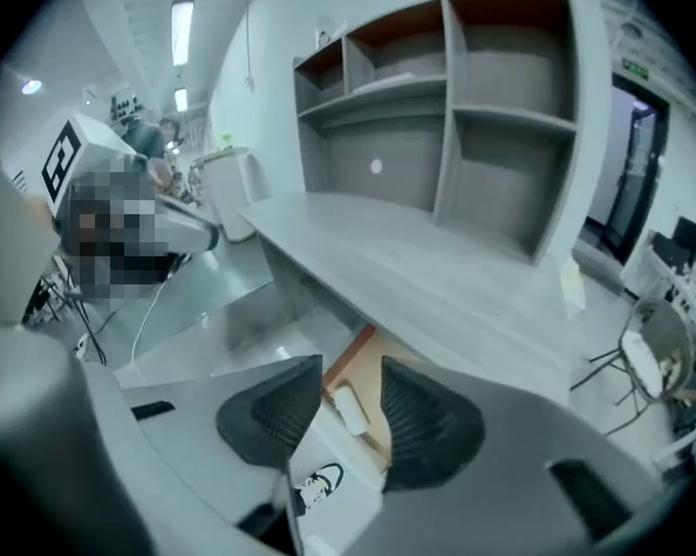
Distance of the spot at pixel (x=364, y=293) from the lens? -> It's 21.9 cm away.
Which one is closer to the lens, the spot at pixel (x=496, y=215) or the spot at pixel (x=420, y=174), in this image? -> Pretty sure it's the spot at pixel (x=496, y=215).
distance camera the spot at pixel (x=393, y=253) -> I'd say 28.9 cm.
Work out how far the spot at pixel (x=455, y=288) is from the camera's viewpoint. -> About 21.4 cm.
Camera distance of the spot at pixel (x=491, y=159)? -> That's 30.6 cm.
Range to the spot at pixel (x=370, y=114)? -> Its depth is about 45.5 cm.
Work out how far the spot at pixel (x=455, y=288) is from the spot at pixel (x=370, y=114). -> roughly 61.0 cm
